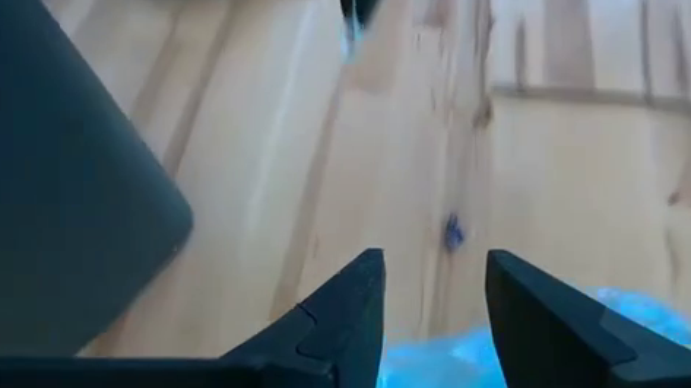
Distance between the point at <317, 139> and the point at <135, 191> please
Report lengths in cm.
14
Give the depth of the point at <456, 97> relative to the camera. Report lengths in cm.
39
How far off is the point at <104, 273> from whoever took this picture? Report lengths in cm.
29
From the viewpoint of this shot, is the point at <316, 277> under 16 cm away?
No
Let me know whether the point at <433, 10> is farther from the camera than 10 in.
Yes
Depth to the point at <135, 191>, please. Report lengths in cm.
29
